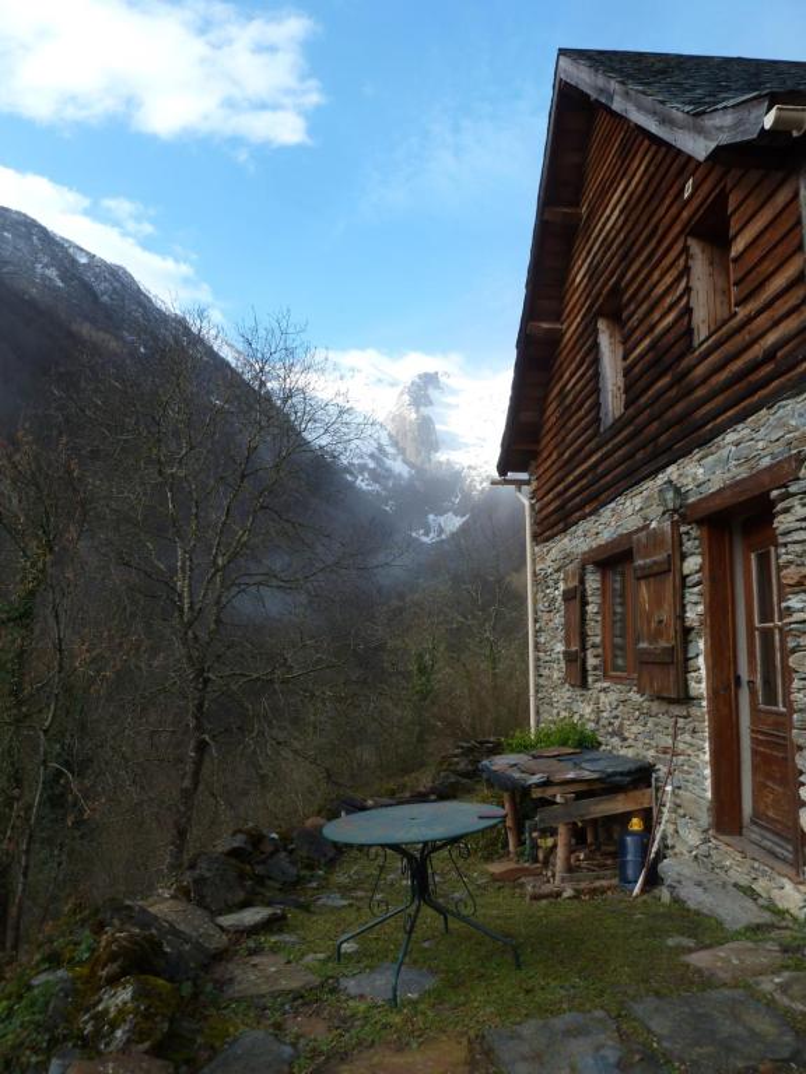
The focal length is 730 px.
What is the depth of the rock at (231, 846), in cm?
604.7
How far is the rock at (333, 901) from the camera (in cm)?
550.4
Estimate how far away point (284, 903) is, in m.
5.242
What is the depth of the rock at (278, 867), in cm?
605.5
